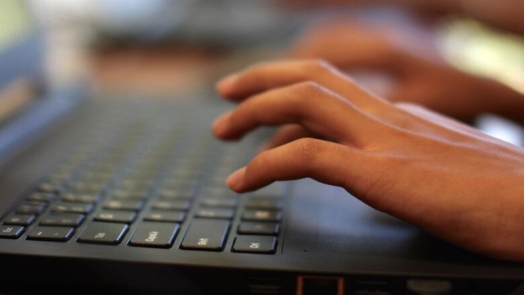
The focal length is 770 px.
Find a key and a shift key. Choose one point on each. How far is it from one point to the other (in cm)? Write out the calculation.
Key: pixel (154, 234), depth ~ 27.4 cm
Shift key: pixel (206, 234), depth ~ 27.5 cm
Offset across the image ~ 1.8 cm
Depth offset = 27.5 - 27.4 = 0.1 cm
Total distance = sqrt(offset across the image**2 + depth offset**2) = sqrt(1.8**2 + 0.1**2) = 1.8 cm
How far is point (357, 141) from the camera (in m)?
0.287
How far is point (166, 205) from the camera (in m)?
0.298
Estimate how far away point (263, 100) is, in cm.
30.7
